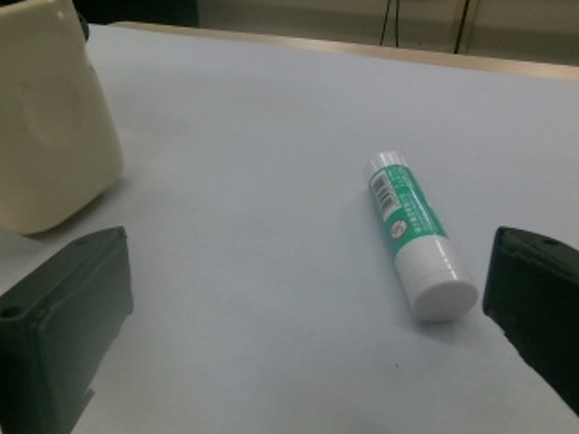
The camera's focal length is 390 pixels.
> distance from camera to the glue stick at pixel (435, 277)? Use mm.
150
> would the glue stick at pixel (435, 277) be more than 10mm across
yes
